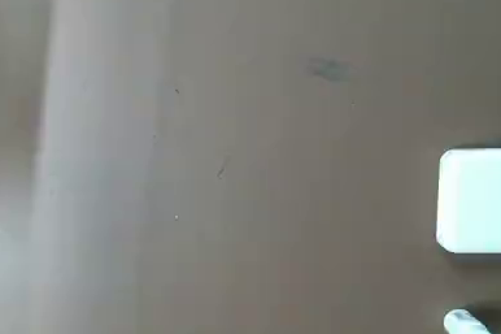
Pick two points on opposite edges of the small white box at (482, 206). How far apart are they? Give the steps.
True size ≈ 10.8 cm
Edge pixels: (482, 148), (482, 252)
Apparent size = 252 − 148 = 104 px
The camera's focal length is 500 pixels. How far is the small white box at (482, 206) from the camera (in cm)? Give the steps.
Distance from the camera = focal length × true size / apparent size = 500 × 10.8 / 104 = 51.9 cm
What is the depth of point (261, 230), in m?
0.570
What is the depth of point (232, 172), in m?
0.561
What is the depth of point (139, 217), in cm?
58.0
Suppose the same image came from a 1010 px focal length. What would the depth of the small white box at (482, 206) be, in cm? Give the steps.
Distance from the camera = focal length × true size / apparent size = 1010 × 10.8 / 104 = 104.9 cm
